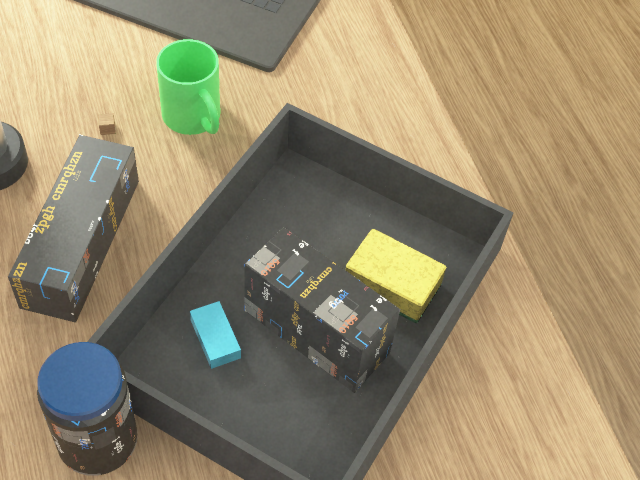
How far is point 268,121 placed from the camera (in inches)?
51.87

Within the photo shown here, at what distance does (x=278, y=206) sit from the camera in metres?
1.239

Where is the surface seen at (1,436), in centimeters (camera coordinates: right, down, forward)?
(-32.7, 20.1, 105.8)

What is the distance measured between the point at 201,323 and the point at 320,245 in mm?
179

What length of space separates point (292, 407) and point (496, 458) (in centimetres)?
22.0

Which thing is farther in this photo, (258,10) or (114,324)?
(258,10)

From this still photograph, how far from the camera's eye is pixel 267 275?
1.068 m

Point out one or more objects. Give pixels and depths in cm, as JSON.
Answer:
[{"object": "sponge", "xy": [397, 273], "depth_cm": 114.6}, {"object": "mug", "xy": [193, 98], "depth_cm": 124.4}]

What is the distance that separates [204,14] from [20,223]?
0.398 metres

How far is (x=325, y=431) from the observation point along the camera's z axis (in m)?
1.078

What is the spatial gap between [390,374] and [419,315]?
75mm

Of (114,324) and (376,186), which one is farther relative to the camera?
(376,186)

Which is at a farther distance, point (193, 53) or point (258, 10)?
point (258, 10)

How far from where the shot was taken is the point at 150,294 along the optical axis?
1111mm

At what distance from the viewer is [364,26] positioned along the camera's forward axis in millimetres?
1425

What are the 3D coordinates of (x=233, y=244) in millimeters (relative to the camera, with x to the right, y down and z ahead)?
(-101, 5, 1204)

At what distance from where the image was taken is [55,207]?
1.141 meters

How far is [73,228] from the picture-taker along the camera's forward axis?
3.696 ft
